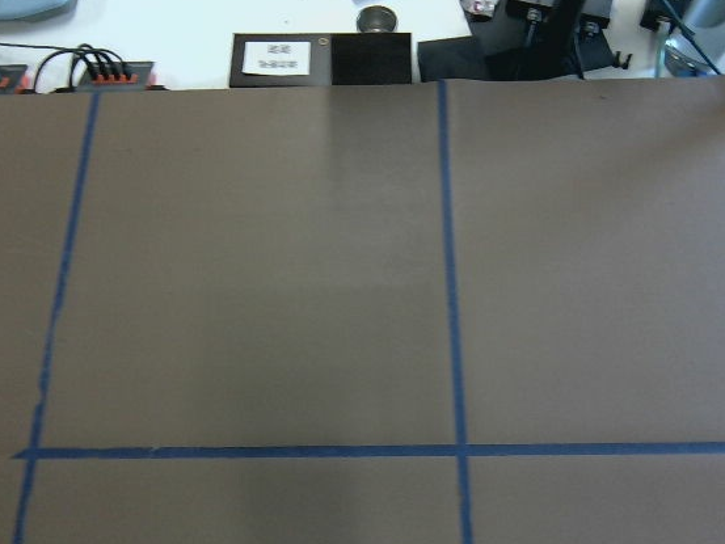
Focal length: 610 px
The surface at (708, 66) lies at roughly 29.8 inches from the camera.
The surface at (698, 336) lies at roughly 22.8 inches from the camera.
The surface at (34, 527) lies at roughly 21.5 inches from the camera.
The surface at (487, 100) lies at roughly 26.7 inches from the camera.
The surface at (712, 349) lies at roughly 22.6 inches from the camera.
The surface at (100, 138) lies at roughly 26.9 inches from the camera.
